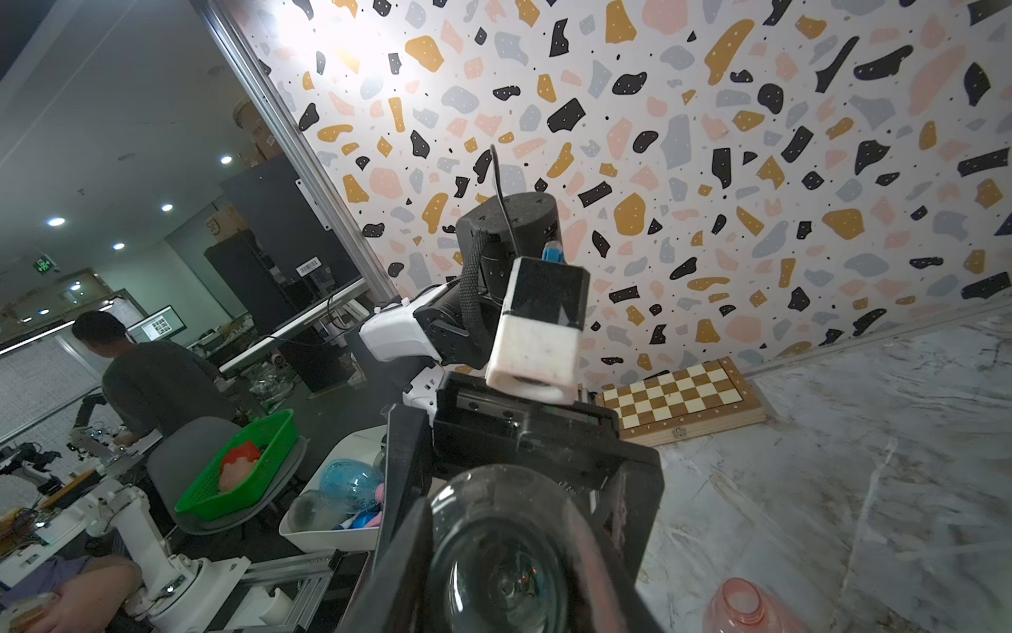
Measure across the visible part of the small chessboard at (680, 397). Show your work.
True size: about 11.4 cm
Edge pixels: (675, 372), (690, 437)
Size in pixels = sqrt((690 - 675)^2 + (437 - 372)^2) = 67 px
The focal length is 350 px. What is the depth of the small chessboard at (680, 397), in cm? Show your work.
Depth = focal length * true size / size in pixels = 350 * 11.4 / 67 = 59.6 cm
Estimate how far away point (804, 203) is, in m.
0.555
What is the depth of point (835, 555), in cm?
37.0
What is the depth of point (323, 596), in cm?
62.3
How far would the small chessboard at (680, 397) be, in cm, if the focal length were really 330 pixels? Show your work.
Depth = focal length * true size / size in pixels = 330 * 11.4 / 67 = 56.1 cm
